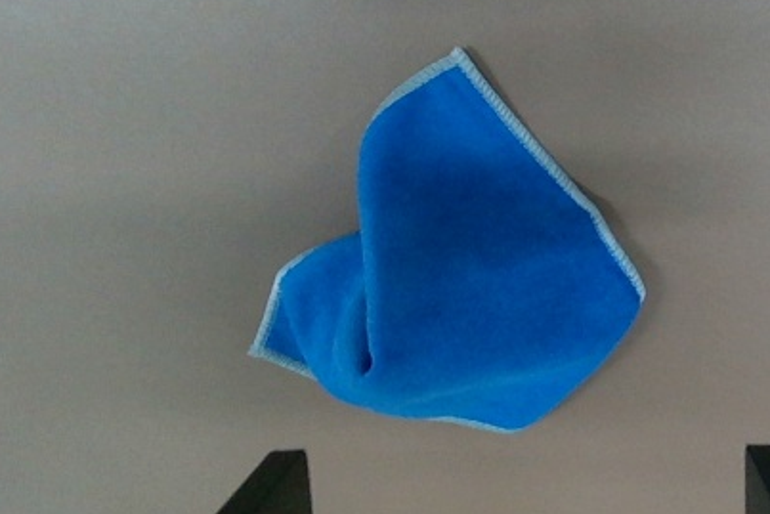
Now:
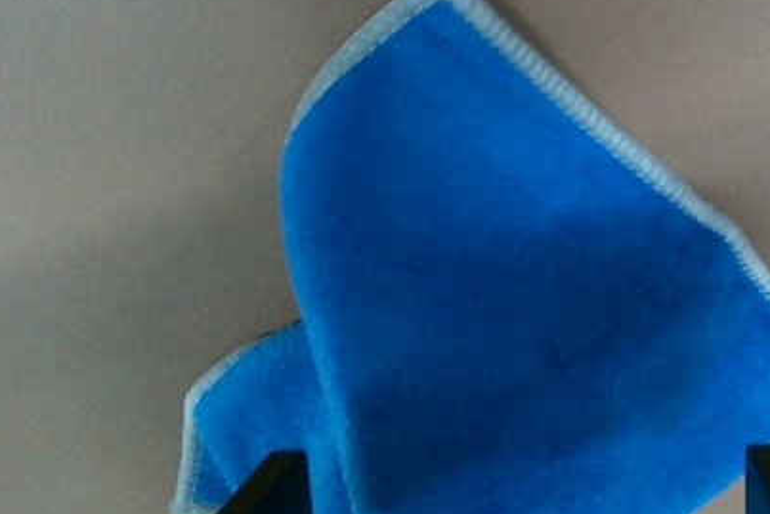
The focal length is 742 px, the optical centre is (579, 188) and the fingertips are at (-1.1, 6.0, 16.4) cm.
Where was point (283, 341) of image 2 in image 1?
[342, 242]
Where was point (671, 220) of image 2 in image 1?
[561, 199]
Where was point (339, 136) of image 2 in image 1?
[395, 127]
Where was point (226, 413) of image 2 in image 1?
[300, 281]
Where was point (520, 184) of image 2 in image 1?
[484, 168]
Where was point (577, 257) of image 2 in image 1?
[506, 210]
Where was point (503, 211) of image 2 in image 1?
[472, 180]
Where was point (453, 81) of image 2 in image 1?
[457, 108]
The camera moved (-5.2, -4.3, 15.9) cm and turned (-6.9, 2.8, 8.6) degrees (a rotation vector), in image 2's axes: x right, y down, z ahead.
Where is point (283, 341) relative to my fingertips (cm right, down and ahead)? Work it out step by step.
Same point in image 1: (342, 242)
Lens distortion: small
Corrected for the turn = (342, 242) rotated by (6.9, -2.8, -8.6) degrees = (307, 191)
Disparity in y = 191 − 341 = -150 px
Pixels from centre = 191 − 188 = 3 px
Depth = (focal length × move down − pixels from centre × move ahead) / disparity = (742 × (-4.3) − 3 × 15.9) / (-150) = (-3190.6 − 47.7) / (-150) = -3238.3 / (-150) = 21.6 cm
Right of the camera = (x − centre x) × depth / focal length = (283 − 579) × 21.6 / 742 = -8.6 cm
Down from the camera = (y − centre y) × depth / focal length = (341 − 188) × 21.6 / 742 = 4.5 cm
From the fingertips = (right, down, depth) − fingertips = (-8.6, 4.5, 21.6) − (-1.1, 6.0, 16.4) = (-7.5, -1.5, 5.2) cm
Would closing now pinch that exact spot? no
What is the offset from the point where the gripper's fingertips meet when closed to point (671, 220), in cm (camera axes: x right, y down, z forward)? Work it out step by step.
Same point in image 1: (561, 199)
Lens distortion: small
Corrected for the turn = (561, 199) rotated by (6.9, -2.8, -8.6) degrees = (520, 115)
Disparity in x = 520 − 671 = -151 px
Pixels from centre = 520 − 579 = -59 px
Depth = (focal length × move right − pixels from centre × move ahead) / disparity = (742 × (-5.2) − (-59) × 15.9) / (-151) = (-3858.4 − (-938.1)) / (-151) = -2920.3 / (-151) = 19.3 cm
Right of the camera = (x − centre x) × depth / focal length = (671 − 579) × 19.3 / 742 = 2.4 cm
Down from the camera = (y − centre y) × depth / focal length = (220 − 188) × 19.3 / 742 = 0.8 cm
From the fingertips = (right, down, depth) − fingertips = (2.4, 0.8, 19.3) − (-1.1, 6.0, 16.4) = (3.5, -5.2, 2.9) cm
Would closing now pinch that exact spot? no
